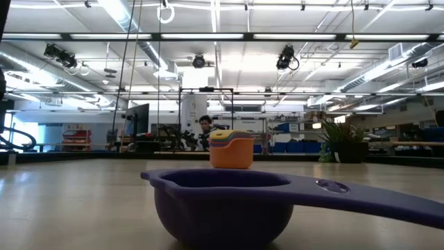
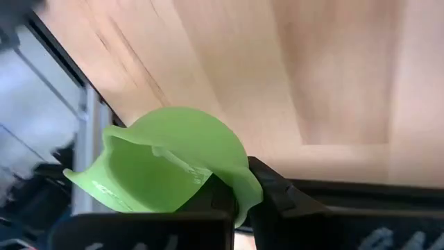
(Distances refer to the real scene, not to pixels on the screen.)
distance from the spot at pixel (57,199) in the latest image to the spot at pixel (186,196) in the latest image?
Best guess: 35.2 centimeters.

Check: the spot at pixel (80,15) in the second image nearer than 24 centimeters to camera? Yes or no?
yes

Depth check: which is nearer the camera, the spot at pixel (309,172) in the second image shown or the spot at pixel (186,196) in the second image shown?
The closer one is the spot at pixel (186,196) in the second image shown.

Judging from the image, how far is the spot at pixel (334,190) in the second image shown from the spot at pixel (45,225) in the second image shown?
Best guess: 39.7 centimeters.

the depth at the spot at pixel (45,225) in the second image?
Roughly 33.2 centimeters.

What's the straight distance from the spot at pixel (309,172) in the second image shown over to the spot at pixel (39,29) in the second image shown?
About 21.0 centimeters, straight-line.

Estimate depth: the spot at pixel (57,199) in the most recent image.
Roughly 35.2 centimeters.

